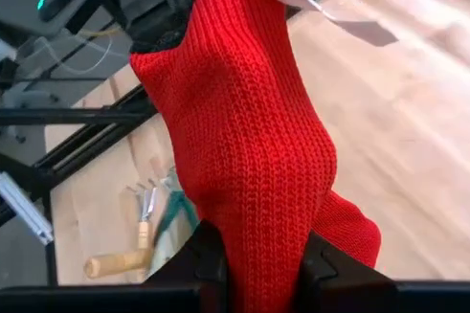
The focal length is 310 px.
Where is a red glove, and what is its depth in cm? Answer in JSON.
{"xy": [255, 148], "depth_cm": 6.6}
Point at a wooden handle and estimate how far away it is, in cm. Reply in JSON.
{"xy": [103, 264], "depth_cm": 24.2}
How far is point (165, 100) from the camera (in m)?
0.092
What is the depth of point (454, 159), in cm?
32.4
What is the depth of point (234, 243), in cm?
6.8
